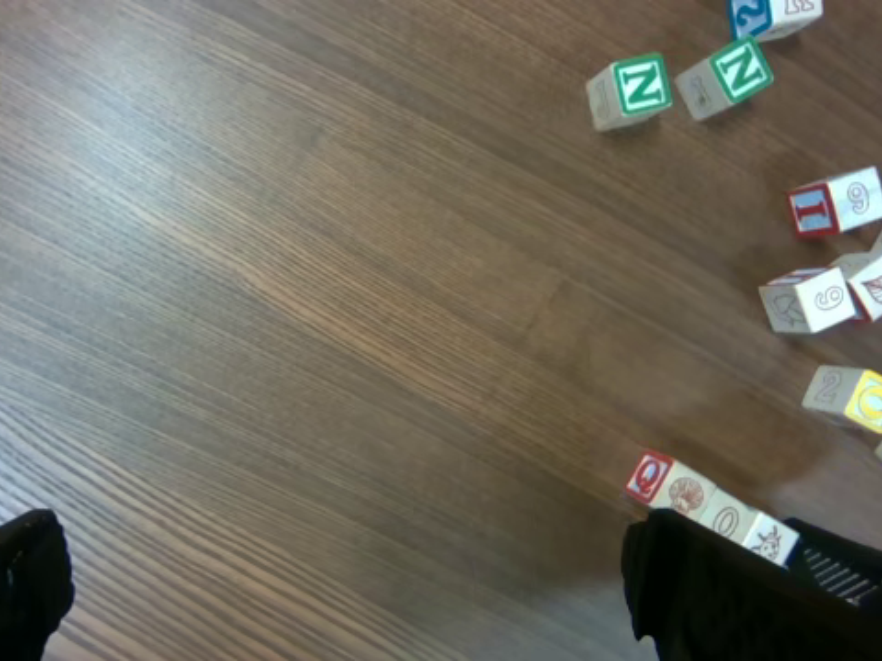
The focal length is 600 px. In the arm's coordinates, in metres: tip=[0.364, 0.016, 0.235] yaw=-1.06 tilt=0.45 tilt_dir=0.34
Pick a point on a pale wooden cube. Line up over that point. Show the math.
Pale wooden cube: pixel (809, 305)
Where the gripper would land: (317, 384)
Offset right in the image ≈ 0.276 m
Offset up in the image ≈ 0.047 m
Image right, in the arm's axes = (cos(yaw), sin(yaw)) = (cos(-1.06), sin(-1.06)) = (0.489, -0.872)
Image up, in the arm's axes = (-sin(yaw), cos(yaw)) = (0.872, 0.489)
Move = offset right · image right + offset up · image up = 0.276 · (0.489, -0.872) + 0.047 · (0.872, 0.489) = (0.176, -0.218) m
Target = tip + move = (0.364, 0.016) + (0.176, -0.218) = (0.540, -0.202) m
Distance to move = √(0.176² + (-0.218)²) = 0.280 m
Already lined up (within 0.02 m)? 0.280 ≥ 0.02, so no
